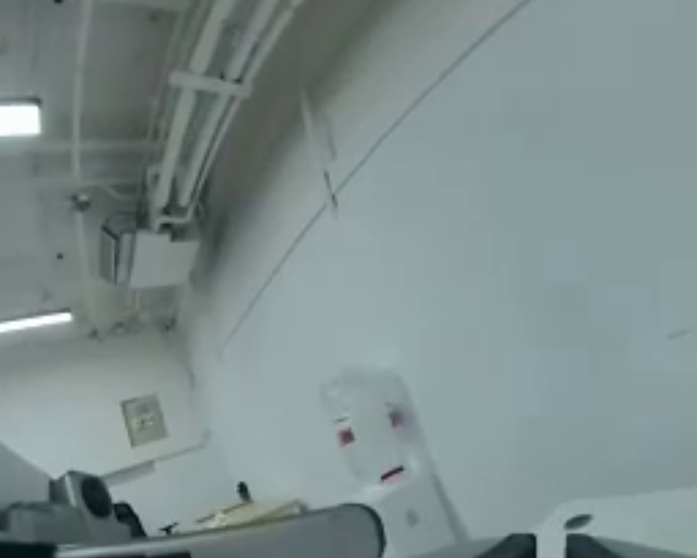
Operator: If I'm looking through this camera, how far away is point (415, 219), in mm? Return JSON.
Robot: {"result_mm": 1467}
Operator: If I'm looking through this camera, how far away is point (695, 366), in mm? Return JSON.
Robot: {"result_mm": 655}
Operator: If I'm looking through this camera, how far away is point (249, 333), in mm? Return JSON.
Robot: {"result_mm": 3065}
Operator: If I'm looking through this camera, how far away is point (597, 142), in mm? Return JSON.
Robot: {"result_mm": 857}
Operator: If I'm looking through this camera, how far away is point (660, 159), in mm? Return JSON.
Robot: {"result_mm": 720}
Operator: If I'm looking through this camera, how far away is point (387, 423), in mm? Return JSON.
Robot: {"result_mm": 1563}
